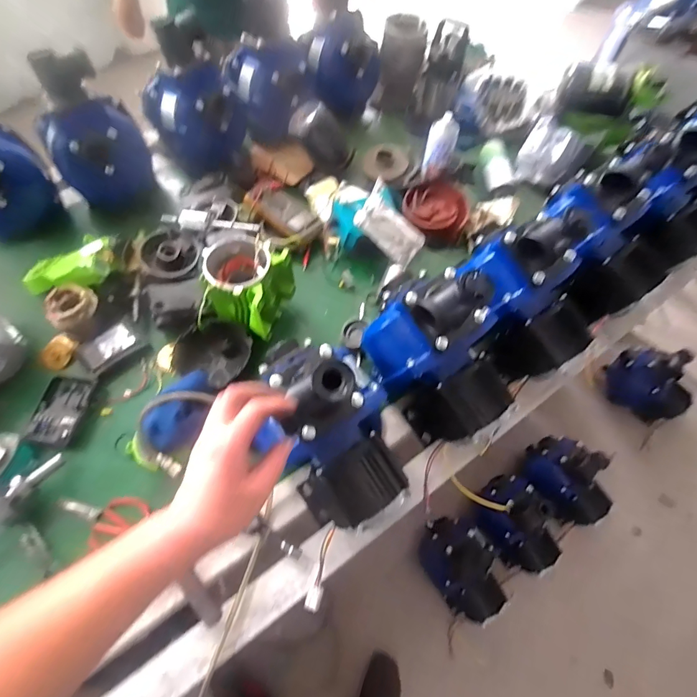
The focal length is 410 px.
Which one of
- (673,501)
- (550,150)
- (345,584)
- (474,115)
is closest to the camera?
(550,150)

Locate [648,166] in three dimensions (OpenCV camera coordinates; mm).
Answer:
(493, -299, 677)

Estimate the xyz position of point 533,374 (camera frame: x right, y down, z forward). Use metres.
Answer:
(0.339, 0.048, 0.755)

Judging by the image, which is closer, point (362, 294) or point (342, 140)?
point (362, 294)

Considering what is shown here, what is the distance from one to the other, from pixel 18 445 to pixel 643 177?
114.7 cm

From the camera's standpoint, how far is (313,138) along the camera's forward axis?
100.3cm

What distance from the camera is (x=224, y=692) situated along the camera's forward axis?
3.655 ft

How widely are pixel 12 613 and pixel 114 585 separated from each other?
65 mm

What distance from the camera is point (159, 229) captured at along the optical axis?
2.817ft

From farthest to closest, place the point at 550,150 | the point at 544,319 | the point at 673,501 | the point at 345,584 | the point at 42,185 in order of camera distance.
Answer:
the point at 673,501
the point at 345,584
the point at 550,150
the point at 42,185
the point at 544,319

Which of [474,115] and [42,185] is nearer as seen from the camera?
[42,185]

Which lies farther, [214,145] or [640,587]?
[640,587]

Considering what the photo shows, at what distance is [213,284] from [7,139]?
54.8 cm

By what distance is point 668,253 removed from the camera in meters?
0.827

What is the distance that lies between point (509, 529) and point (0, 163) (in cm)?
150.5

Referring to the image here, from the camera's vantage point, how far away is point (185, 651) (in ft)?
2.002

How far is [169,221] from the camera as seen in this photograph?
0.870 m

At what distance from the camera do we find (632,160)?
70.0 centimetres

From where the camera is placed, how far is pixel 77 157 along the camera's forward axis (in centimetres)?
83.6

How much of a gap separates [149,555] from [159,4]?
5.072 feet

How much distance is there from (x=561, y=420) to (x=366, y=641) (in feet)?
3.713

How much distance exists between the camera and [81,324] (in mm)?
791

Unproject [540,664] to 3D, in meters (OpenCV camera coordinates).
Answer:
(0.716, 1.179, 1.536)
